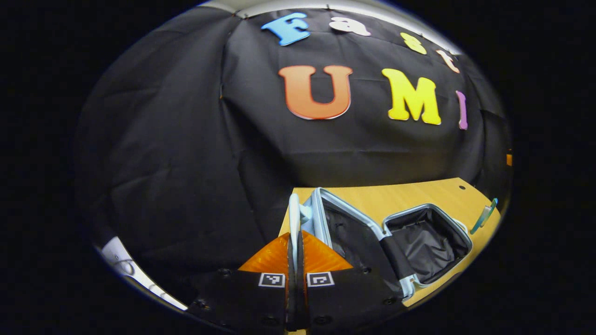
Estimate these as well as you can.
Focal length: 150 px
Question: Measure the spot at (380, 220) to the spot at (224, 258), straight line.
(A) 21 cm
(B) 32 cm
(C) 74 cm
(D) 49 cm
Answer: (C) 74 cm

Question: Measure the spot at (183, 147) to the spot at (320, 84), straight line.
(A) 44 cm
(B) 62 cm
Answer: (B) 62 cm

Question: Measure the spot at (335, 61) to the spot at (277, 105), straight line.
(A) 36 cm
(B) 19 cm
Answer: (A) 36 cm

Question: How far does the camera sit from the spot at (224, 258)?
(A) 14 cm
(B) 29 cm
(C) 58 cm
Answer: (C) 58 cm

